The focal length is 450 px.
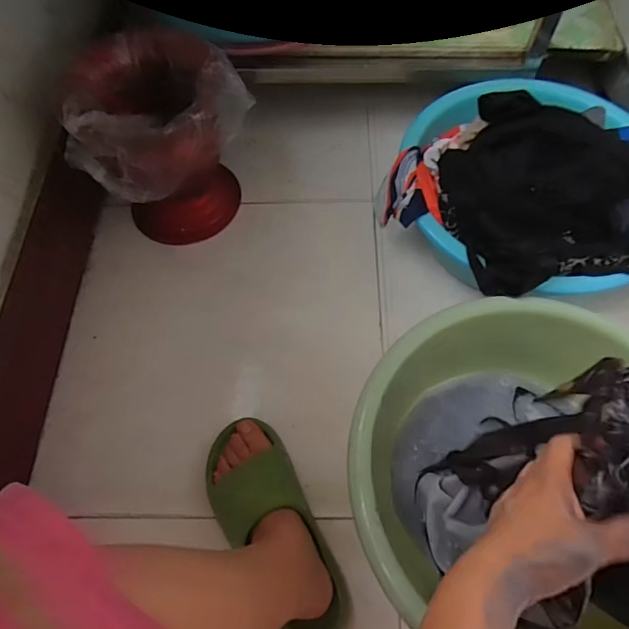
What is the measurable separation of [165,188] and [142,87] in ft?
0.48

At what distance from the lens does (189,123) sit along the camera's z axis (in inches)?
22.28

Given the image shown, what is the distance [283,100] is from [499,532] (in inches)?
29.71

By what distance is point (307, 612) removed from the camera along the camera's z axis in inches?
18.11

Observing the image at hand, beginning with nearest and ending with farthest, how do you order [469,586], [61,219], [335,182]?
[469,586], [61,219], [335,182]

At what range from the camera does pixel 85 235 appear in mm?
741

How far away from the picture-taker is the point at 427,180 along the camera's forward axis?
0.62 meters

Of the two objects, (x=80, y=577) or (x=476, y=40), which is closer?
(x=80, y=577)

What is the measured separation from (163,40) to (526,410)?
2.325ft

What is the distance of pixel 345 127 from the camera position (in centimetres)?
85.2

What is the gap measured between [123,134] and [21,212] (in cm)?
21.1

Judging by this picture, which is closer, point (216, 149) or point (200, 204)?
point (216, 149)

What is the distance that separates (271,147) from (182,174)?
237 millimetres

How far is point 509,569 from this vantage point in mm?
284

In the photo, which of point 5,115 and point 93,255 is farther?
point 93,255

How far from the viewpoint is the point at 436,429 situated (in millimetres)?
590

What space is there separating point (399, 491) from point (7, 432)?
0.49 meters

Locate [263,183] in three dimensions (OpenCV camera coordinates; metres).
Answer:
(-0.090, -0.232, 0.800)

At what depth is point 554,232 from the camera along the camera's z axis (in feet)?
1.71

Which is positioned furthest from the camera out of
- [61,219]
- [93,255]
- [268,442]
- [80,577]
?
[93,255]

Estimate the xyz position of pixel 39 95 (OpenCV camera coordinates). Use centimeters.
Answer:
(-42.0, -33.5, 69.1)

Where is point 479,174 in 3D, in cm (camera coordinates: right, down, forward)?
(19.6, -16.6, 53.5)

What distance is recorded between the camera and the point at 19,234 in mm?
622
